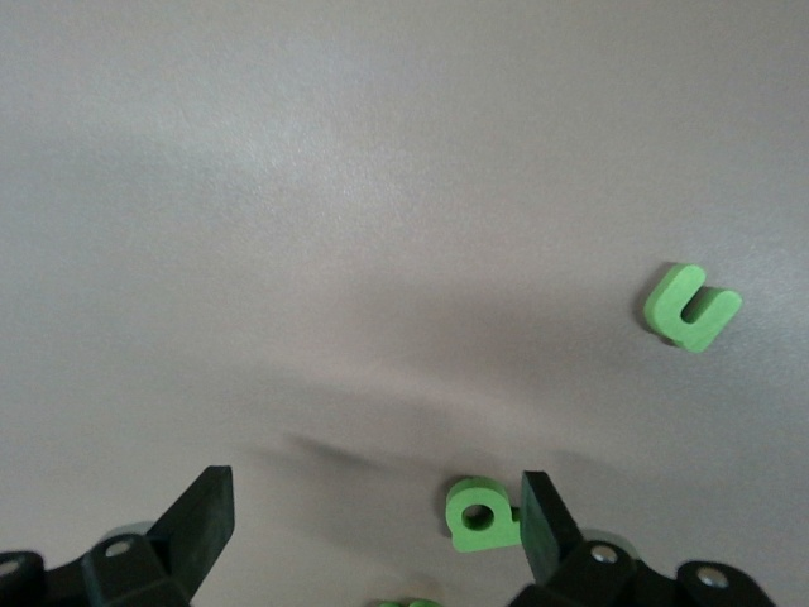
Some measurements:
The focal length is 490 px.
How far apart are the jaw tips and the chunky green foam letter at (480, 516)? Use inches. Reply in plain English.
Distance is 1.8 inches.
